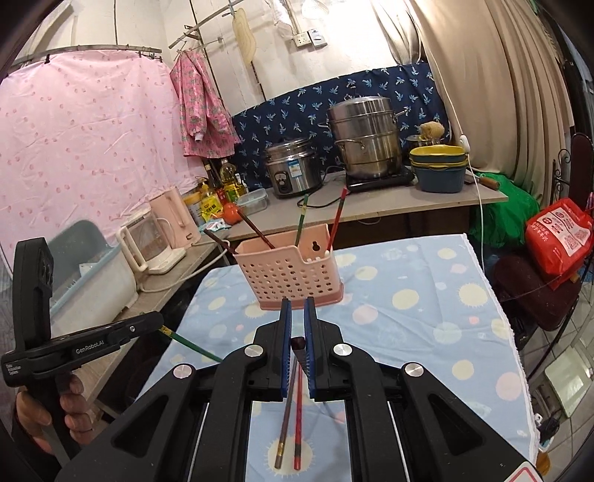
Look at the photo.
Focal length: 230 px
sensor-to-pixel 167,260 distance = 71 centimeters.
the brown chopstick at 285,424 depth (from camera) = 25 centimeters.
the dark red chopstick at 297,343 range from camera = 11 centimeters.
